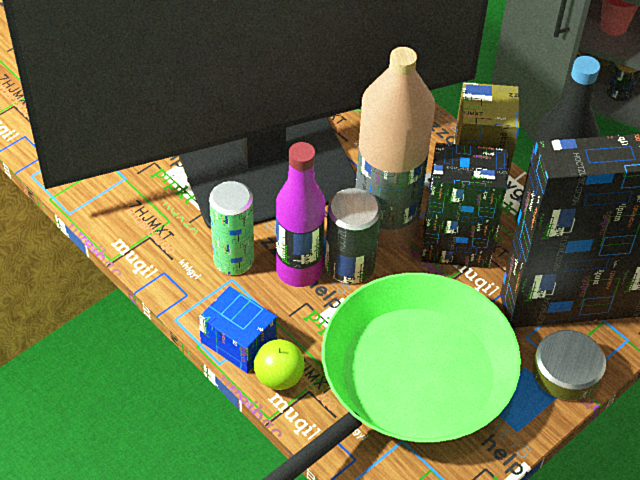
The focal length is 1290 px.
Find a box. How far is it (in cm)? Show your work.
Position in the image: (237, 328)
Endpoints: (207, 308), (262, 345)
Size in the image = sqrt((262 - 207)**2 + (345 - 308)**2) = 66 px
Physical size ~ 8.1 cm
Distance from the camera = focal length * physical size / size in the image = 1290 * 8.1 / 66 = 158.3 cm
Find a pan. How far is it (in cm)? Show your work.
Position in the image: (413, 363)
Endpoints: (359, 288), (397, 438)
Size in the image = sqrt((397 - 359)**2 + (438 - 288)**2) = 155 px
Physical size ~ 19.7 cm
Distance from the camera = focal length * physical size / size in the image = 1290 * 19.7 / 155 = 164.0 cm
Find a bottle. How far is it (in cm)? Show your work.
Position in the image: (396, 146)
Endpoints: (359, 144), (428, 150)
Size in the image = sqrt((428 - 359)**2 + (150 - 144)**2) = 69 px
Physical size ~ 8.4 cm
Distance from the camera = focal length * physical size / size in the image = 1290 * 8.4 / 69 = 157.0 cm
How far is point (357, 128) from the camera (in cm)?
183.7
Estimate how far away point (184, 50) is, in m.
1.545
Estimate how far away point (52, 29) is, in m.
1.447
